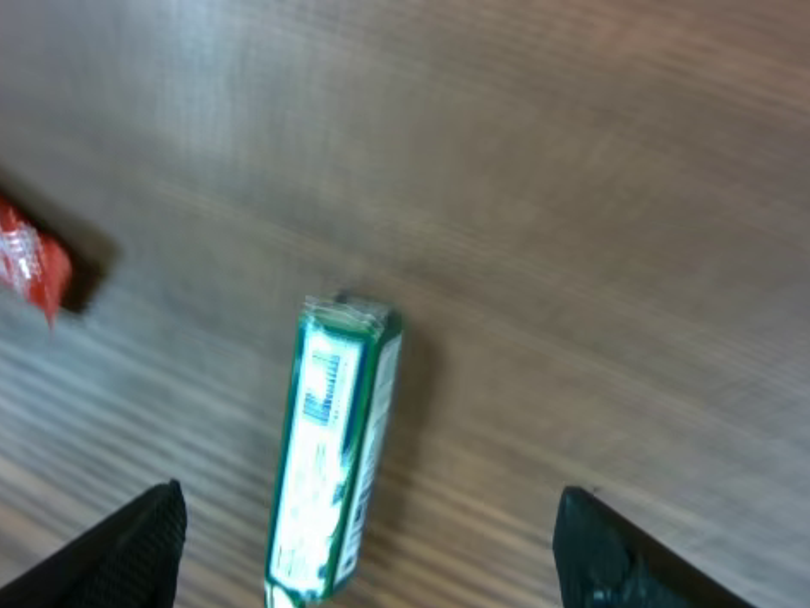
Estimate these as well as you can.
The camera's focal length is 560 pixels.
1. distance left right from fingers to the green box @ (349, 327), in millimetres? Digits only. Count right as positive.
-6
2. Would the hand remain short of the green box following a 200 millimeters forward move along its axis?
Nope.
